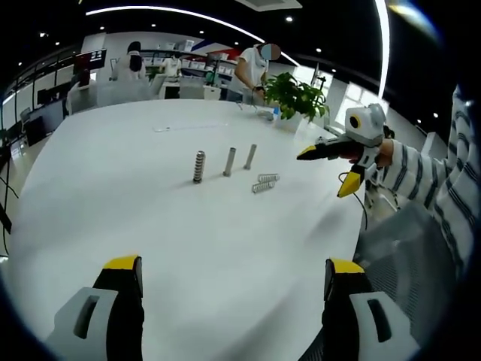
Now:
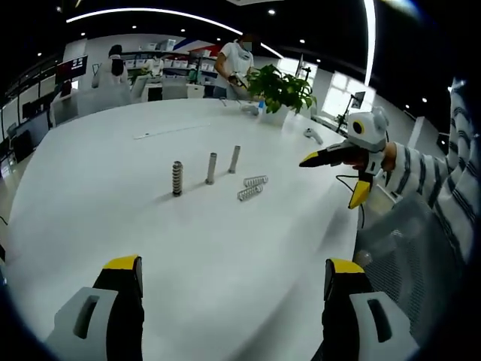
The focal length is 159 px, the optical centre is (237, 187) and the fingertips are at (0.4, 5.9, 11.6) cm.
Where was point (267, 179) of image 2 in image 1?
[278, 177]
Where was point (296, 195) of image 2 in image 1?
[304, 194]
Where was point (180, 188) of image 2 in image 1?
[201, 176]
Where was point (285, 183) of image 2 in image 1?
[295, 182]
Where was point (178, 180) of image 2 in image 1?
[200, 168]
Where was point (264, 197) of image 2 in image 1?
[276, 193]
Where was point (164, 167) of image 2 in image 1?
[184, 158]
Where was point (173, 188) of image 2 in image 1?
[194, 175]
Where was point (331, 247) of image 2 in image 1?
[334, 245]
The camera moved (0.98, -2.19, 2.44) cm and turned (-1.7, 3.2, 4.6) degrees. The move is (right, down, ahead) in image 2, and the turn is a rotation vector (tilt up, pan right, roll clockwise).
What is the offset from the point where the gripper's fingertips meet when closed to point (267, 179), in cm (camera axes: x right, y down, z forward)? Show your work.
In image 1: (278, 177)
Lens distortion: small
With the camera's turn undone = (278, 177) rotated by (1.7, -3.2, -4.6) degrees = (268, 170)
Shift in y = 170 - 179 = -9 px, too small to triangulate
Depth ≈ 32.6 cm
Right of the camera = (x - centre x) × depth / focal length = (267 - 237) × 32.6 / 159 = 6.2 cm
Down from the camera = (y - centre y) × depth / focal length = (179 - 187) × 32.6 / 159 = -1.6 cm
Offset = (right, down, depth) - fingertips = (6.2, -1.6, 32.6) - (0.4, 5.9, 11.6) = (5.8, -7.5, 21.0) cm
If I closed now, would that point be between the fingertips? no
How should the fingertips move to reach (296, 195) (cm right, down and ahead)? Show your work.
In image 1: (304, 194)
Lens distortion: small
With the camera's turn undone = (304, 194) rotated by (1.7, -3.2, -4.6) degrees = (294, 184)
Shift in y = 184 - 195 = -11 px
Pixels from centre = 184 - 187 = -3 px
Depth = (focal length × move down - pixels from centre × move ahead) / shift = (159 × (-2.19) - (-3) × 2.44) / (-11) = (-348.21 - (-7.32)) / (-11) = -340.89 / (-11) = 31.0 cm
Right of the camera ≈ 12.2 cm
Down from the camera ≈ 1.7 cm
Offset = (right, down, depth) - fingertips = (12.2, 1.7, 31.0) - (0.4, 5.9, 11.6) = (11.8, -4.2, 19.4) cm
If I closed now, would that point be between the fingertips? no
